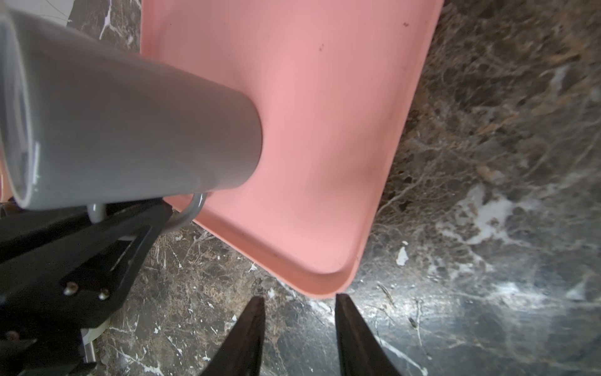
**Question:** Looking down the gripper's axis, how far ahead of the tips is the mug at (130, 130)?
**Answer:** approximately 0.033 m

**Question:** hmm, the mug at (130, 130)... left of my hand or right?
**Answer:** left

